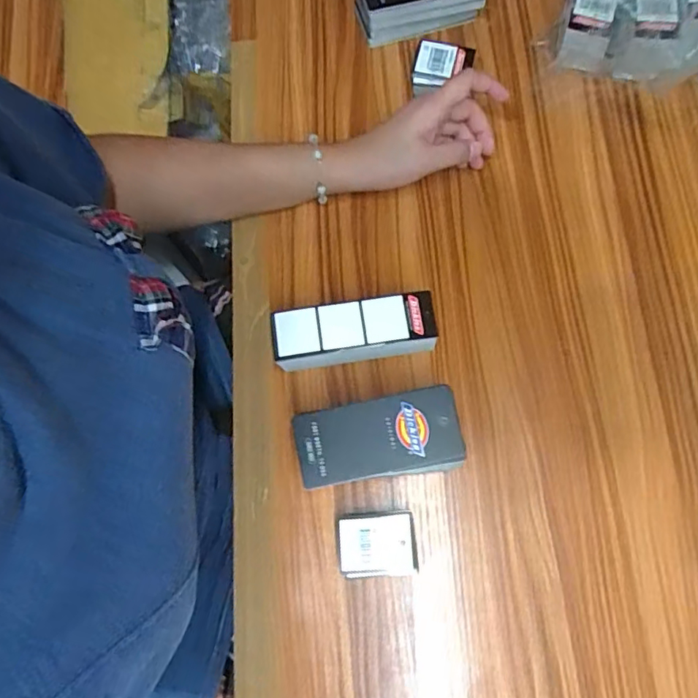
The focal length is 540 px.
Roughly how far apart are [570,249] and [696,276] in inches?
4.25

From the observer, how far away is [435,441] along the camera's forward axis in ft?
1.159

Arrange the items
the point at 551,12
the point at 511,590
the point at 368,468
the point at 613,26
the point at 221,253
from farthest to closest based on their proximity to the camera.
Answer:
the point at 221,253 → the point at 551,12 → the point at 613,26 → the point at 511,590 → the point at 368,468

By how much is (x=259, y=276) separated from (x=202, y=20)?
311mm

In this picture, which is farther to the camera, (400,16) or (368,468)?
(400,16)

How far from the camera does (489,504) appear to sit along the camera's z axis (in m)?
0.408

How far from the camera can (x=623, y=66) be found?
47.9cm

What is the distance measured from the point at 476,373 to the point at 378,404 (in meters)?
0.115

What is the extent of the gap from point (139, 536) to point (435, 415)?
7.57 inches

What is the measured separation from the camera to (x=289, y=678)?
0.372 metres

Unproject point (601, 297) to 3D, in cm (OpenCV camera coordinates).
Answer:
(21.6, -4.3, 45.6)

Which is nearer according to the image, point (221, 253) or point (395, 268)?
point (395, 268)

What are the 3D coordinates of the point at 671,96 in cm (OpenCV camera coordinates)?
(29.1, -22.8, 48.8)

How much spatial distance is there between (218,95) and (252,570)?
47.5cm

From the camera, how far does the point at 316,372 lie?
1.443 feet

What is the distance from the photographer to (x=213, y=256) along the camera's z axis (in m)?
0.719

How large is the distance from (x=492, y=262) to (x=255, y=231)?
20.7 centimetres

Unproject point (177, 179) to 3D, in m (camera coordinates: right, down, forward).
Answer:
(-0.132, -0.130, 0.421)

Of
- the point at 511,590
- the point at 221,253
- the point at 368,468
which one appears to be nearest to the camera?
the point at 368,468

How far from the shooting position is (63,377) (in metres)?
0.232

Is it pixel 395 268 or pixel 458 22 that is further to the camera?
pixel 458 22

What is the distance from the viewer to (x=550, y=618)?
1.240 ft

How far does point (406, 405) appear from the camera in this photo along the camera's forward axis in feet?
1.171
